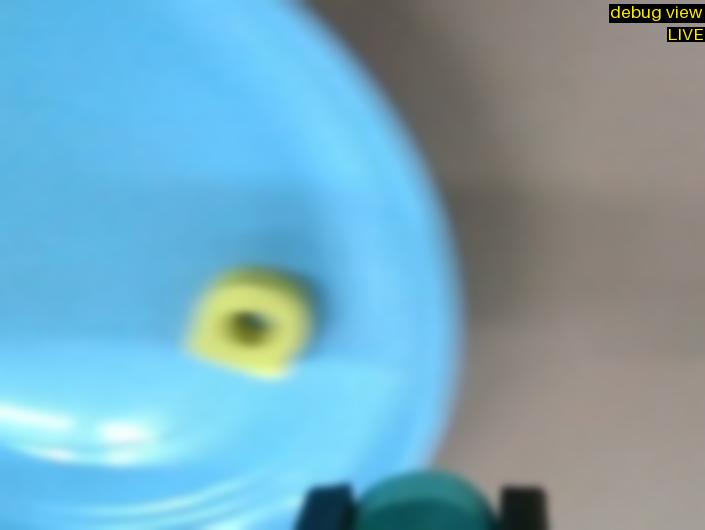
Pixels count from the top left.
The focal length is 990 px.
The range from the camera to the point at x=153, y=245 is 0.24 meters.
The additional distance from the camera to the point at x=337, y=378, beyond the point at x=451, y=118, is 0.03 meters.
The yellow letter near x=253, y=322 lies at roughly 0.24 meters from the camera.
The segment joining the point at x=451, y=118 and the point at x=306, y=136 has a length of 0.03 meters.
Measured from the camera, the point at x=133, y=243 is 0.24 meters away.
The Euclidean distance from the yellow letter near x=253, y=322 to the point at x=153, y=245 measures 0.03 meters.
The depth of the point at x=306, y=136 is 0.21 meters.
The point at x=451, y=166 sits 0.22 meters from the camera.
